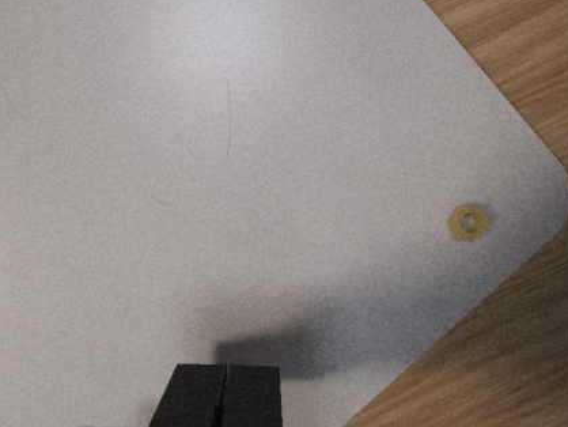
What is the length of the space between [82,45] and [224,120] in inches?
1.82

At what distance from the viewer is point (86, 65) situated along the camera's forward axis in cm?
15.6

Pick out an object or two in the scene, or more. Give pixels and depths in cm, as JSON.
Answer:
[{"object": "nut", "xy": [477, 226], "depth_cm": 16.6}]

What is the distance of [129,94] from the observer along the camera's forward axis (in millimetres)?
158

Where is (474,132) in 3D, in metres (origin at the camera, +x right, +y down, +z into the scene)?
(0.058, -0.024, 0.167)

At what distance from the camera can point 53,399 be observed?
0.529 feet

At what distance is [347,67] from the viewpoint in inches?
6.40

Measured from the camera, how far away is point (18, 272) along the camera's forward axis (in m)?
0.158

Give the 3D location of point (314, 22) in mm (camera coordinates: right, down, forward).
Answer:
(9, -56, 161)

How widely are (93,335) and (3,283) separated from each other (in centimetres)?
3.1

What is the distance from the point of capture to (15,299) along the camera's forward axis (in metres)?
0.159

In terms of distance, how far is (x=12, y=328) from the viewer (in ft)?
0.522

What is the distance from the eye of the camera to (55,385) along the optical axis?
16.1 cm
